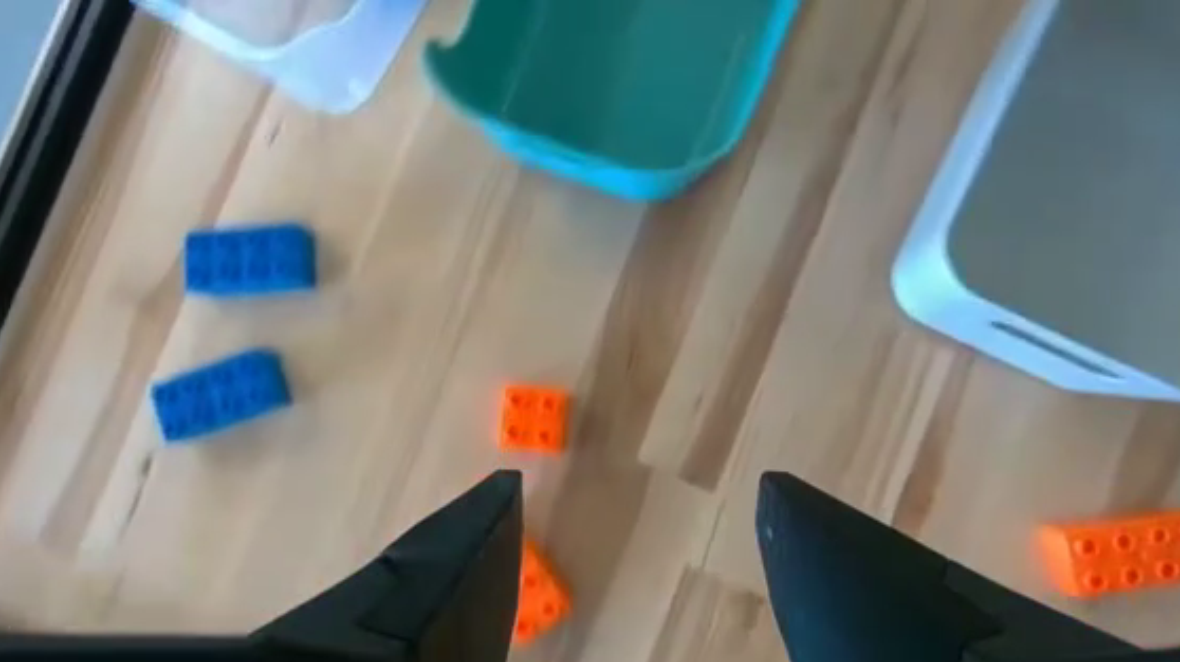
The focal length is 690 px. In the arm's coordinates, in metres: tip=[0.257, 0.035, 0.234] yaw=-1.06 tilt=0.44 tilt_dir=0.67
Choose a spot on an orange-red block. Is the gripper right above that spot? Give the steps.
Orange-red block: pixel (531, 402)
Spot straight below the gripper: (649, 463)
Gap right in the image ≈ -0.059 m
Gap up in the image ≈ 0.031 m
Image right, in the arm's axes = (cos(yaw), sin(yaw)) = (cos(-1.06), sin(-1.06)) = (0.489, -0.872)
Image up, in the arm's axes = (-sin(yaw), cos(yaw)) = (0.872, 0.489)
Move = gap right × image right + gap up × image up = -0.059 × (0.489, -0.872) + 0.031 × (0.872, 0.489) = (-0.002, 0.067) m
Target = tip + move = (0.257, 0.035) + (-0.002, 0.067) = (0.255, 0.102) m
Length of the move = √((-0.002)² + 0.067²) = 0.067 m
Lined up (within 0.02 m)? 0.067 ≥ 0.02, so no
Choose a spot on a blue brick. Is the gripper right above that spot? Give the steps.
Blue brick: pixel (212, 398)
Spot straight below the gripper: (649, 463)
Gap right in the image ≈ -0.226 m
Gap up in the image ≈ 0.034 m
Image right, in the arm's axes = (cos(yaw), sin(yaw)) = (cos(-1.06), sin(-1.06)) = (0.489, -0.872)
Image up, in the arm's axes = (-sin(yaw), cos(yaw)) = (0.872, 0.489)
Move = gap right × image right + gap up × image up = -0.226 × (0.489, -0.872) + 0.034 × (0.872, 0.489) = (-0.081, 0.214) m
Target = tip + move = (0.257, 0.035) + (-0.081, 0.214) = (0.176, 0.249) m
Length of the move = √((-0.081)² + 0.214²) = 0.229 m
Lined up (within 0.02 m)? 0.229 ≥ 0.02, so no
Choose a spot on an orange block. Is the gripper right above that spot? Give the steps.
Orange block: pixel (1147, 550)
Spot straight below the gripper: (649, 463)
Gap right in the image ≈ 0.241 m
Gap up in the image ≈ -0.044 m
Image right, in the arm's axes = (cos(yaw), sin(yaw)) = (cos(-1.06), sin(-1.06)) = (0.489, -0.872)
Image up, in the arm's axes = (-sin(yaw), cos(yaw)) = (0.872, 0.489)
Move = gap right × image right + gap up × image up = 0.241 × (0.489, -0.872) + (-0.044) × (0.872, 0.489) = (0.079, -0.232) m
Target = tip + move = (0.257, 0.035) + (0.079, -0.232) = (0.336, -0.197) m
Length of the move = √(0.079² + (-0.232)²) = 0.245 m
Lined up (within 0.02 m)? 0.245 ≥ 0.02, so no
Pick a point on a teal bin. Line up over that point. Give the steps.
Teal bin: pixel (612, 85)
Spot straight below the gripper: (649, 463)
Gap right in the image ≈ -0.017 m
Gap up in the image ≈ 0.200 m
Image right, in the arm's axes = (cos(yaw), sin(yaw)) = (cos(-1.06), sin(-1.06)) = (0.489, -0.872)
Image up, in the arm's axes = (-sin(yaw), cos(yaw)) = (0.872, 0.489)
Move = gap right × image right + gap up × image up = -0.017 × (0.489, -0.872) + 0.200 × (0.872, 0.489) = (0.166, 0.113) m
Target = tip + move = (0.257, 0.035) + (0.166, 0.113) = (0.423, 0.148) m
Length of the move = √(0.166² + 0.113²) = 0.201 m
Lined up before the move (within 0.02 m)? 0.201 ≥ 0.02, so no
